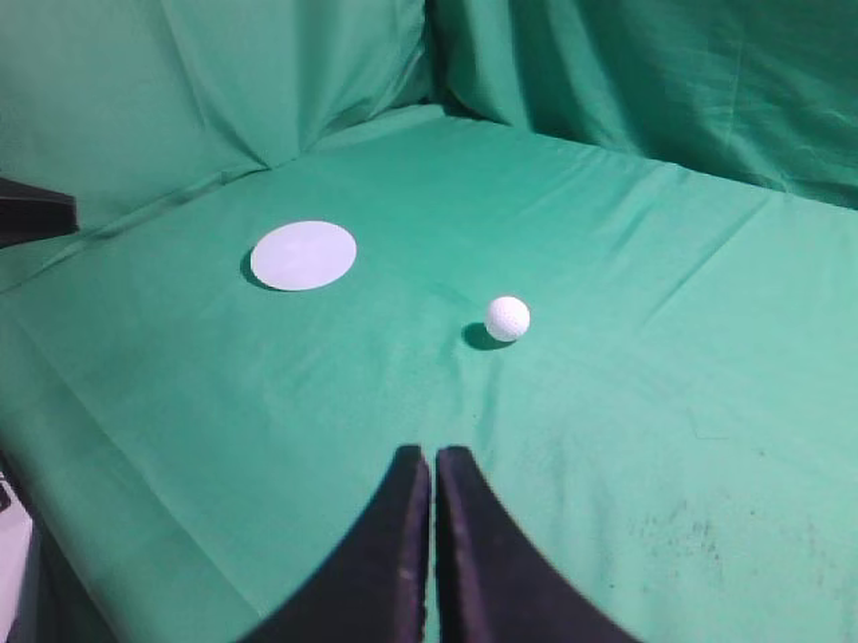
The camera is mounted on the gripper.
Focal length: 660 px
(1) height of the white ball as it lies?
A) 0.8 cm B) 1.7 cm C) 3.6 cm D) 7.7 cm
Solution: C
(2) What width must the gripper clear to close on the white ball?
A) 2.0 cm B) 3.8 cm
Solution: B
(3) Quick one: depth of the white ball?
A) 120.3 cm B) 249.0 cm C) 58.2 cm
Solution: C
